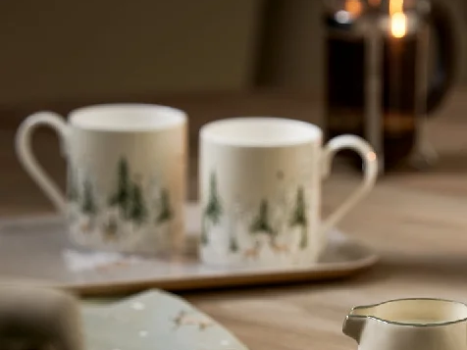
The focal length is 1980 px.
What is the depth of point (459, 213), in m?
1.586
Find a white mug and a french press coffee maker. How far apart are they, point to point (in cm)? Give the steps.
White mug: at (270, 190), depth ≈ 136.7 cm
French press coffee maker: at (384, 49), depth ≈ 163.7 cm
Difference in the image plane ≈ 14.8 cm
Depth difference = 163.7 − 136.7 = 27.0 cm
Total distance = √(difference in the image plane² + depth difference²) = √(14.8² + 27.0²) = 30.8 cm
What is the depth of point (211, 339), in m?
1.252
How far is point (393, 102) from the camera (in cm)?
166.5
